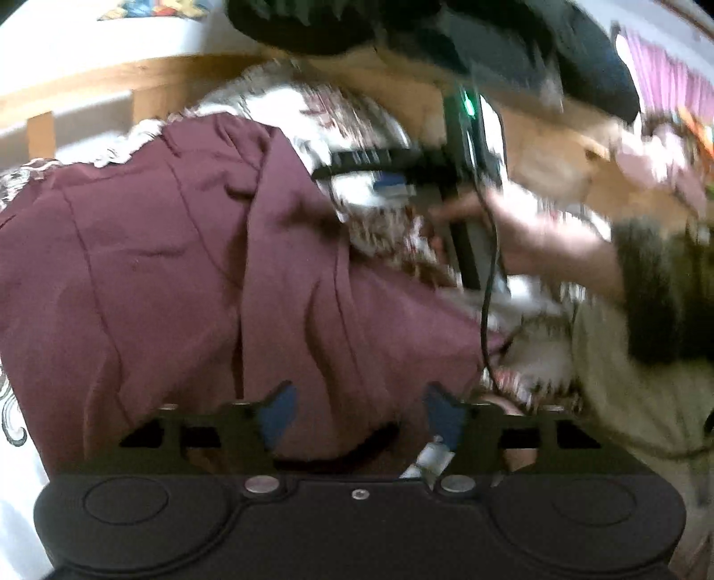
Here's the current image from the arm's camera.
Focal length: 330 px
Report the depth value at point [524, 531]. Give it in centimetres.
Around 4.2 centimetres.

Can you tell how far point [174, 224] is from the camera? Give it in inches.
Depth: 11.1 inches.

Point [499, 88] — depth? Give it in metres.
Depth: 0.415 metres.

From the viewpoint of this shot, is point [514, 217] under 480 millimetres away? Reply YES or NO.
YES.

